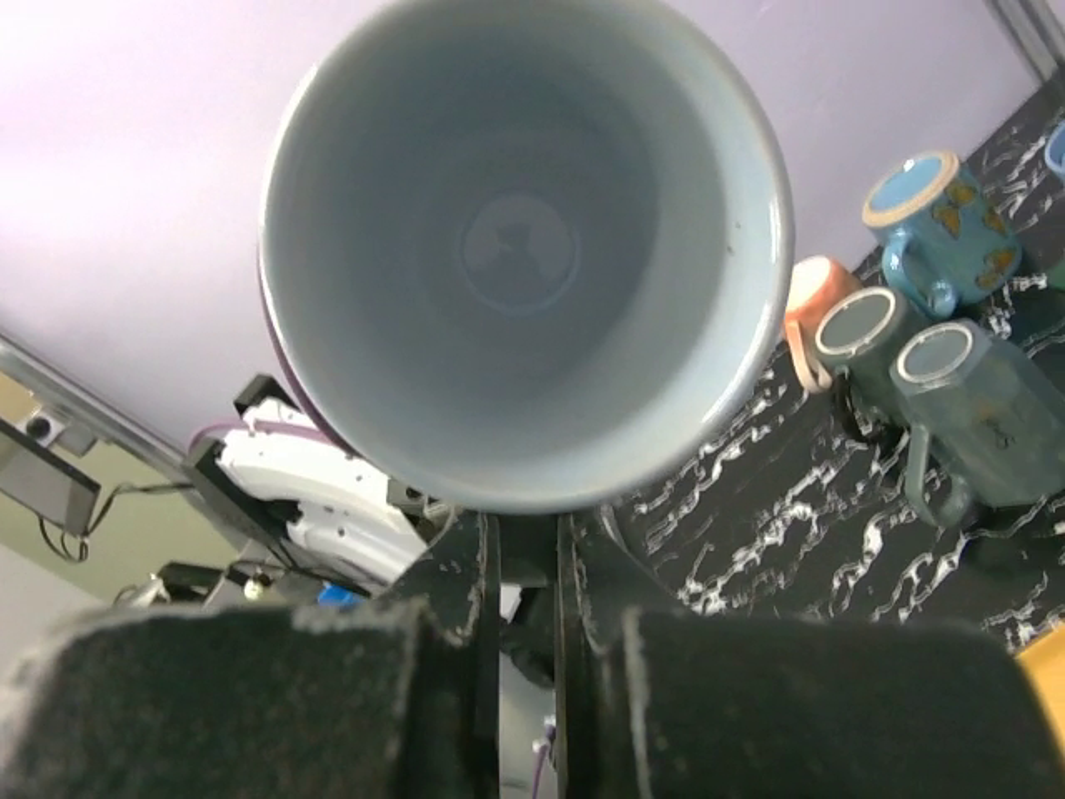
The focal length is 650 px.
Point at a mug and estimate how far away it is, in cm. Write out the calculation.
Pixel: (952, 248)
Endpoints: (890, 175), (981, 300)
Apparent size = √((981 - 890)² + (300 - 175)²) = 155 px
True size ≈ 13.5 cm
Depth = focal length × true size / apparent size = 650 × 13.5 / 155 = 56.6 cm
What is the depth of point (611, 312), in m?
0.134
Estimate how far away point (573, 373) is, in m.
0.132
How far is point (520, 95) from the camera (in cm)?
11.6
